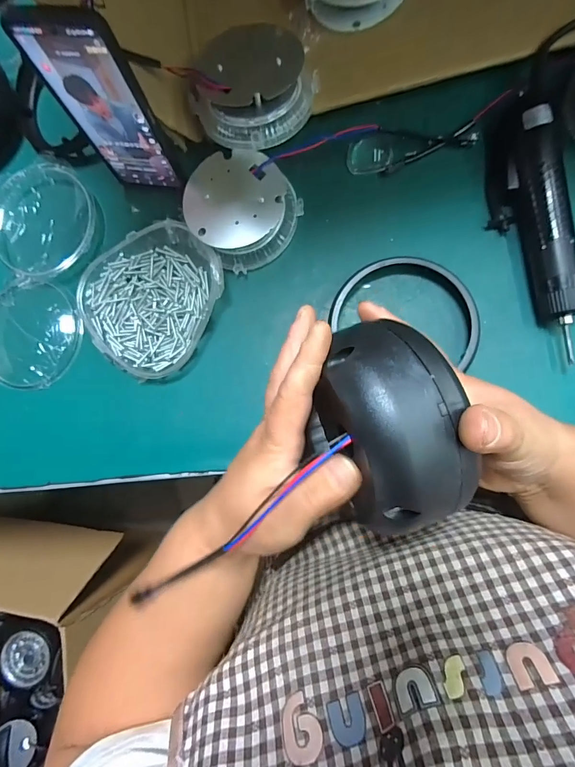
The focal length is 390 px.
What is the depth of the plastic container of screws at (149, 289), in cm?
39.1
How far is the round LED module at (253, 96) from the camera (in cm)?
35.5
